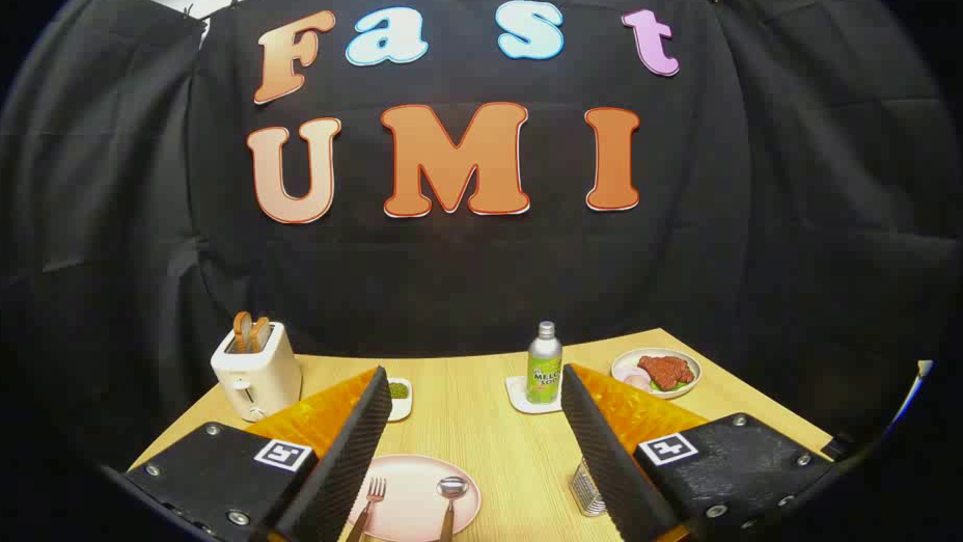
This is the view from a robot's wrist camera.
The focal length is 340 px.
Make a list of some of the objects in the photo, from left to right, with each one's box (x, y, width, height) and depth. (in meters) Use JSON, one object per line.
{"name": "white toaster", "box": [211, 322, 91, 101], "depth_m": 0.417}
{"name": "orange letter", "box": [247, 118, 94, 106], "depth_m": 0.776}
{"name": "orange letter", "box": [254, 10, 81, 95], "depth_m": 0.727}
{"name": "blue letter", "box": [346, 7, 83, 59], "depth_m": 0.735}
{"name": "orange letter", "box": [381, 103, 148, 115], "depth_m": 0.784}
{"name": "blue letter", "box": [496, 0, 67, 59], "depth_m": 0.739}
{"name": "green bottle", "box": [526, 321, 35, 84], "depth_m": 0.516}
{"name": "orange letter", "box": [584, 107, 55, 104], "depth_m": 0.810}
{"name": "plate of food", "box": [610, 348, 91, 51], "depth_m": 0.535}

